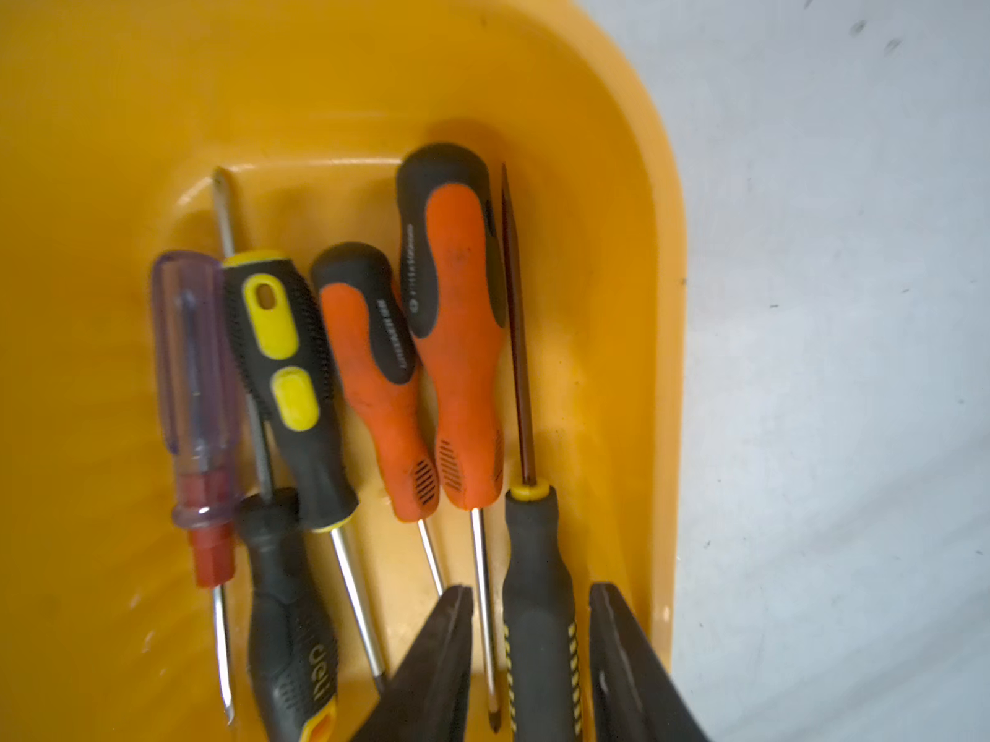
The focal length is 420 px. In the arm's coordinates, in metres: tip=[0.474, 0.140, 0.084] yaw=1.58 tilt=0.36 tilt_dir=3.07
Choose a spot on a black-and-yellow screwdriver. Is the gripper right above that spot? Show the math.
Black-and-yellow screwdriver: at (539, 579)
Spot straight below the gripper: (528, 525)
Offset right in the image: about 0.004 m
Offset up in the image: about -0.017 m
Image right, in the arm's axes = (cos(yaw), sin(yaw)) = (cos(1.58), sin(1.58)) = (-0.009, 1.000)
Image up, in the arm's axes = (-sin(yaw), cos(yaw)) = (-1.000, -0.009)
Move = offset right * image right + offset up * image up = 0.004 * (-0.009, 1.000) + (-0.017) * (-1.000, -0.009) = (0.017, 0.004) m
New position = tip + move = (0.474, 0.140) + (0.017, 0.004) = (0.491, 0.144) m
Distance to move = sqrt(0.017^2 + 0.004^2) = 0.017 m
Lined up (within 0.02 m)? 0.017 < 0.02, so yes
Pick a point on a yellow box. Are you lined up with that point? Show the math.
Yellow box: at (659, 258)
Spot straight below the gripper: (528, 525)
Offset right in the image: about 0.026 m
Offset up in the image: about 0.072 m
Image right, in the arm's axes = (cos(yaw), sin(yaw)) = (cos(1.58), sin(1.58)) = (-0.009, 1.000)
Image up, in the arm's axes = (-sin(yaw), cos(yaw)) = (-1.000, -0.009)
Move = offset right * image right + offset up * image up = 0.026 * (-0.009, 1.000) + 0.072 * (-1.000, -0.009) = (-0.072, 0.025) m
New position = tip + move = (0.474, 0.140) + (-0.072, 0.025) = (0.402, 0.165) m
Distance to move = sqrt((-0.072)^2 + 0.025^2) = 0.076 m
Lined up (within 0.02 m)? 0.076 >= 0.02, so no
